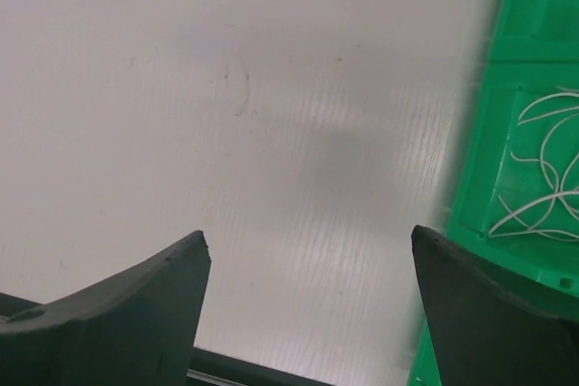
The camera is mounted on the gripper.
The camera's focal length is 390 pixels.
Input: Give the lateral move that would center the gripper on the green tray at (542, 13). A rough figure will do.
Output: 133 mm right
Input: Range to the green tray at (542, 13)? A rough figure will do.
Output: 225 mm
